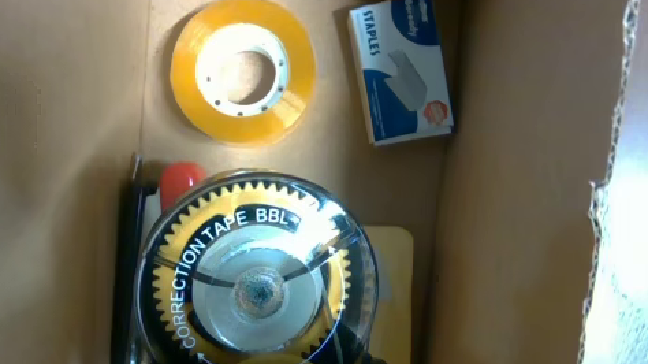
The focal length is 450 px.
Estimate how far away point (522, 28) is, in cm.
12.5
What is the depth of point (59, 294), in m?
0.142
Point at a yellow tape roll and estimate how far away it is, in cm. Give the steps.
Position in the image: (244, 25)
Endpoints: (171, 71), (315, 71)
Size in pixels = 315 - 171 = 144 px
Real size ~ 5.5 cm
Depth = focal length * real size / size in pixels = 450 * 5.5 / 144 = 17.2 cm
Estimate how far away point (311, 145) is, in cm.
18.6
